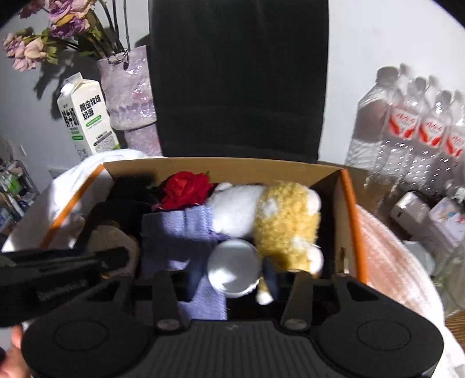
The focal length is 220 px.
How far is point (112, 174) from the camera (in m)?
0.283
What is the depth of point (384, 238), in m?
0.189
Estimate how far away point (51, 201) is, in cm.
24.5
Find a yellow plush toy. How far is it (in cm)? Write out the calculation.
Position in the image: (286, 225)
Opposite edges: (253, 229), (318, 229)
Apparent span = 318 - 253 = 65 px
Actual span ≈ 5.3 cm
Distance from the camera = focal length * actual span / apparent span = 220 * 5.3 / 65 = 17.9 cm
